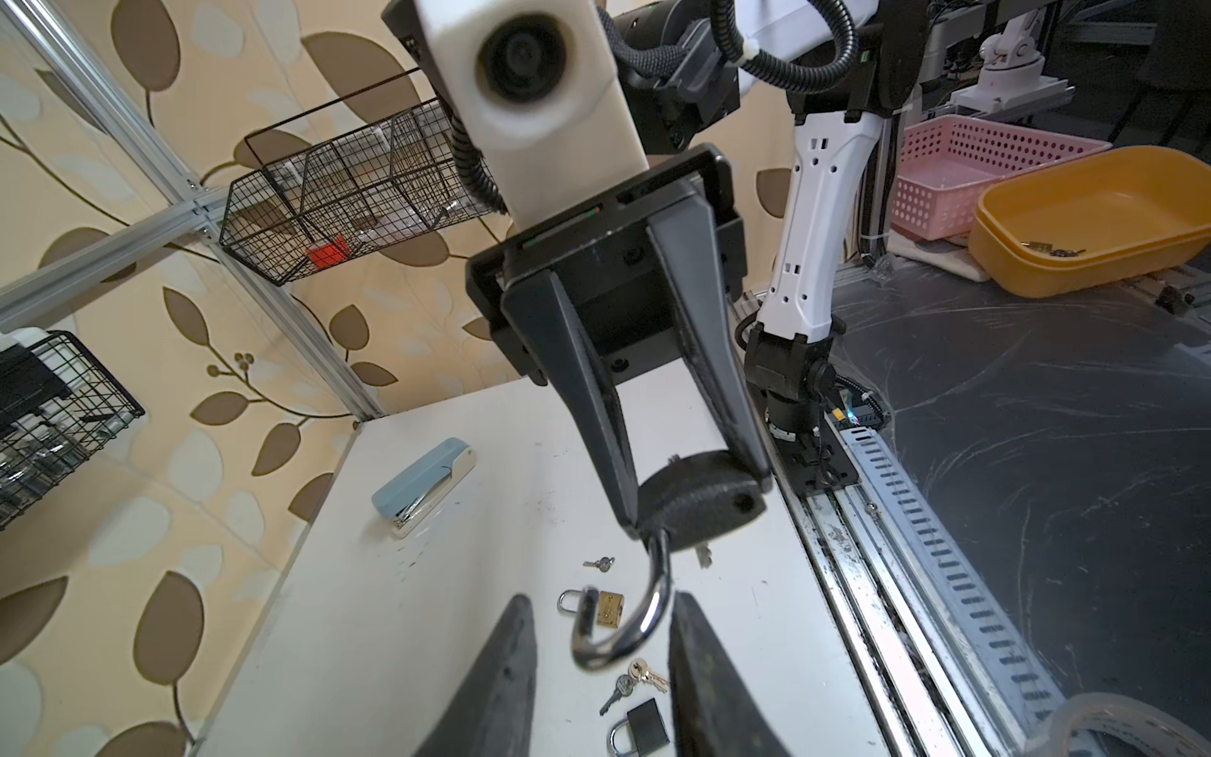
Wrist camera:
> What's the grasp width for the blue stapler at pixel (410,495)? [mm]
About 68 millimeters
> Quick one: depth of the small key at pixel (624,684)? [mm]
About 398 millimeters
